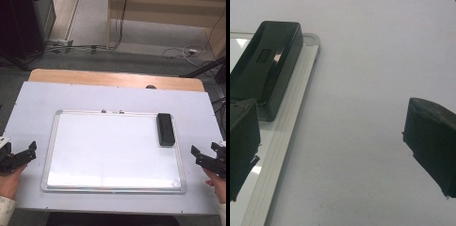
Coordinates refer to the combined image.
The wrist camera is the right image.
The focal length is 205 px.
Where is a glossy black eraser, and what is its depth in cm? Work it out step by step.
Location: (261, 66)
Edges: (240, 57), (290, 76)
Apparent size = sqrt((290 - 240)^2 + (76 - 57)^2) = 53 px
Real size: about 5.6 cm
Distance = focal length * real size / apparent size = 205 * 5.6 / 53 = 21.7 cm
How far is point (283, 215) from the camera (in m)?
0.16
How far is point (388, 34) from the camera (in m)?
0.28
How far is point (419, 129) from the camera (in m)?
0.09
